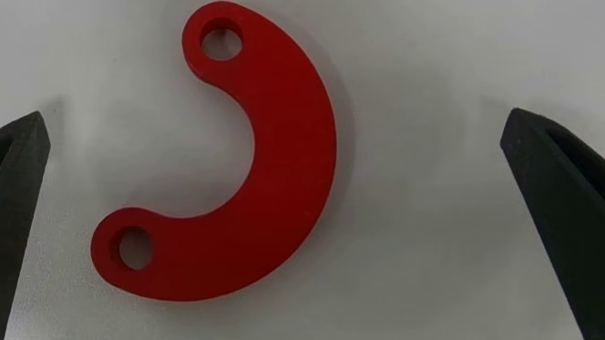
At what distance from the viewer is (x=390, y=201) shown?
0.140 metres

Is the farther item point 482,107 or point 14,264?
point 482,107

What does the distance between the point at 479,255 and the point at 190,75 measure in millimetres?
79

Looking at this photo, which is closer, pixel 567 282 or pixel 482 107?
pixel 567 282

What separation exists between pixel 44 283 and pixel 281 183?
0.060 meters

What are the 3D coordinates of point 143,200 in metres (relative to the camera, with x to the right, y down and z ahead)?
(-0.038, 0.007, 0.135)

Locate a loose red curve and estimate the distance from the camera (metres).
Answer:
(256, 169), 0.131 metres

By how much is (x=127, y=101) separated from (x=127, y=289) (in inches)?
1.74

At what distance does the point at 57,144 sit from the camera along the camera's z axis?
0.135 metres

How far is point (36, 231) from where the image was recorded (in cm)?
13.3

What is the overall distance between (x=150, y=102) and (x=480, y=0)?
83 mm

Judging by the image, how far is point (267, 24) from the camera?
0.134 metres

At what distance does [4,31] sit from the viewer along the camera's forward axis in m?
0.137

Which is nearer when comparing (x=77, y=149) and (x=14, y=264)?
(x=14, y=264)

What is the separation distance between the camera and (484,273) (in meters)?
0.140

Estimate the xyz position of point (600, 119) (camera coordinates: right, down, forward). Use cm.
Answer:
(6.9, -1.2, 14.5)

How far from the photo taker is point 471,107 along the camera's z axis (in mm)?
143

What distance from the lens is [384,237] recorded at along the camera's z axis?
5.46 inches
